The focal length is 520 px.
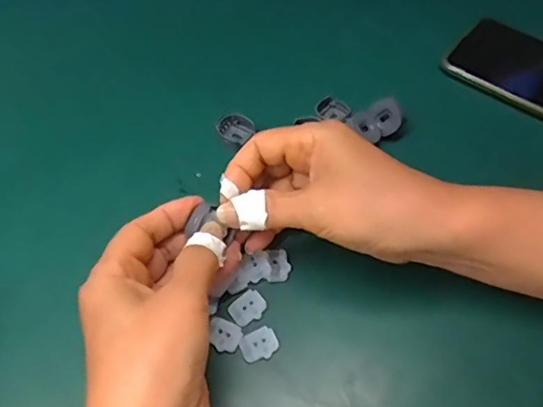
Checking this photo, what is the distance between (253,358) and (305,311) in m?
0.04

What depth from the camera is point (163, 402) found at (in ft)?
0.71

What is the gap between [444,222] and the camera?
0.26 meters

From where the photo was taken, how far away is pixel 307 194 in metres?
0.27

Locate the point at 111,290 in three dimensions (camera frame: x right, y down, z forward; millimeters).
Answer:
(-76, 41, 246)

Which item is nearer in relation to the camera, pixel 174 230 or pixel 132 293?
pixel 132 293

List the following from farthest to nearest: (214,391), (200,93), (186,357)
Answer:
(200,93) → (214,391) → (186,357)

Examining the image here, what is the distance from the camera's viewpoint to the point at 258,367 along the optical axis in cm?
29.8

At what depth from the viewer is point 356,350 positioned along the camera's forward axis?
0.987ft

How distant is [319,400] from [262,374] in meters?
0.04

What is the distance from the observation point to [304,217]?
27.5 centimetres

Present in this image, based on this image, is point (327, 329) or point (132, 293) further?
point (327, 329)

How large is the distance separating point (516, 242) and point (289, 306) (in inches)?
5.23

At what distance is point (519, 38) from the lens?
437 millimetres

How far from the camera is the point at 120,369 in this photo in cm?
21.9

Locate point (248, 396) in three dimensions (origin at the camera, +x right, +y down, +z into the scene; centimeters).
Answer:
(-1.3, 10.8, 28.9)

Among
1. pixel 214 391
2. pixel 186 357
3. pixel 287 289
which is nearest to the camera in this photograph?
pixel 186 357

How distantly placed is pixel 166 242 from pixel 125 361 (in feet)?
0.30

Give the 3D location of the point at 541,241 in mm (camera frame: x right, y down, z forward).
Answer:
(138, 19, 264)

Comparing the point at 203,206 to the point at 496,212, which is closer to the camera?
the point at 496,212

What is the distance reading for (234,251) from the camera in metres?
0.30

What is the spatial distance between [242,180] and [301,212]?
0.149 feet

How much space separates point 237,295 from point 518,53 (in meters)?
0.31
